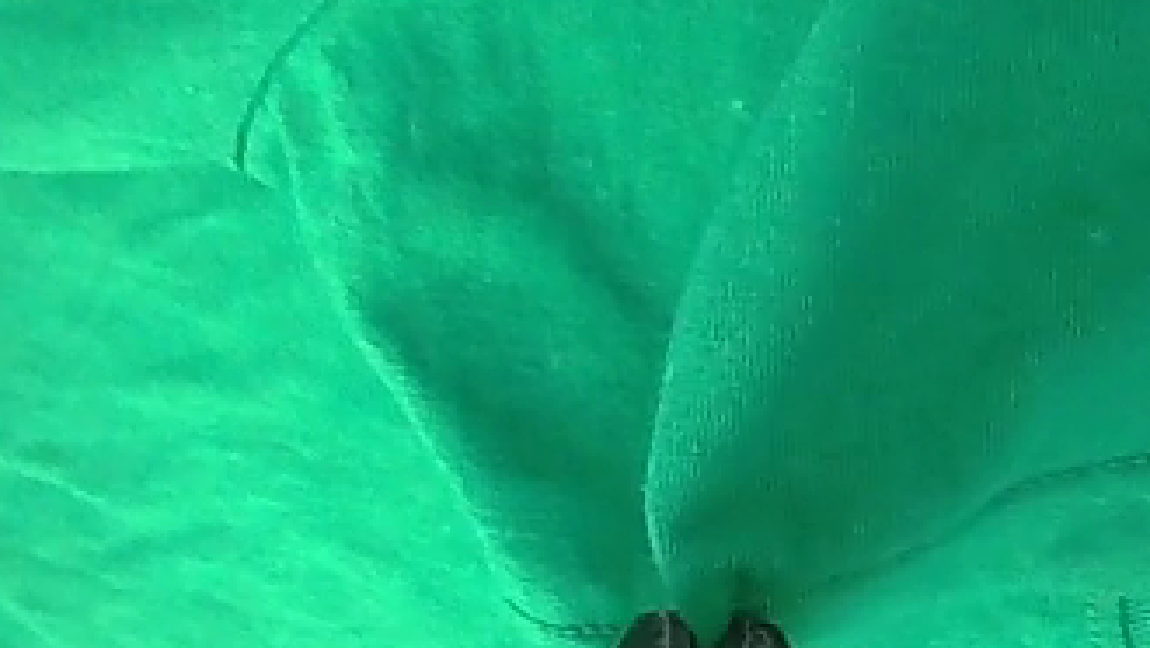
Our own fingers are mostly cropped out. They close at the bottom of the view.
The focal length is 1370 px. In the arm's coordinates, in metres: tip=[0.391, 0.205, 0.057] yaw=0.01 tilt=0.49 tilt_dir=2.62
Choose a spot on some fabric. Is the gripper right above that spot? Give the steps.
Fabric: at (1120, 182)
Spot straight below the gripper: (719, 624)
Gap right in the picture ≈ 0.030 m
Gap up in the picture ≈ 0.049 m
Picture right, in the arm's axes = (cos(yaw), sin(yaw)) = (cos(0.01), sin(0.01)) = (1.000, 0.010)
Picture up, in the arm's axes = (-sin(yaw), cos(yaw)) = (-0.010, 1.000)
Move = gap right · picture right + gap up · picture up = 0.030 · (1.000, 0.010) + 0.049 · (-0.010, 1.000) = (0.030, 0.049) m
Goal = tip + move = (0.391, 0.205) + (0.030, 0.049) = (0.421, 0.254) m
Distance to move = √(0.030² + 0.049²) = 0.057 m
Lined up (within 0.02 m)? 0.057 ≥ 0.02, so no
